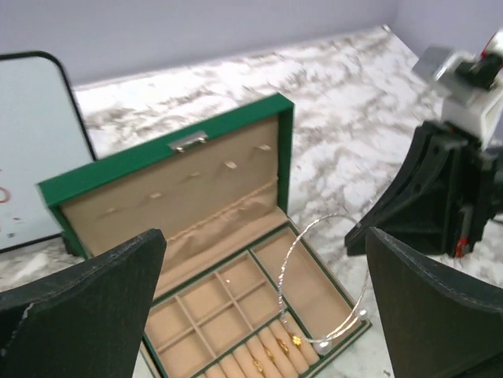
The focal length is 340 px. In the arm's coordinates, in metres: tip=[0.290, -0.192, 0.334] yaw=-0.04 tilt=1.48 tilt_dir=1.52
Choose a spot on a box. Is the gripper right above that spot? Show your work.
Box: at (195, 185)
Where the gripper would land: (226, 348)
Gap right in the picture ≈ -0.049 m
Gap up in the picture ≈ 0.130 m
Picture right, in the arm's axes = (cos(yaw), sin(yaw)) = (cos(-0.04), sin(-0.04)) = (0.999, -0.040)
Picture up, in the arm's axes = (-sin(yaw), cos(yaw)) = (0.040, 0.999)
Move = gap right * picture right + gap up * picture up = -0.049 * (0.999, -0.040) + 0.130 * (0.040, 0.999) = (-0.044, 0.132) m
New position = tip + move = (0.290, -0.192) + (-0.044, 0.132) = (0.246, -0.060) m
Distance to move = sqrt((-0.044)^2 + 0.132^2) = 0.139 m
Lined up (within 0.02 m)? 0.139 >= 0.02, so no
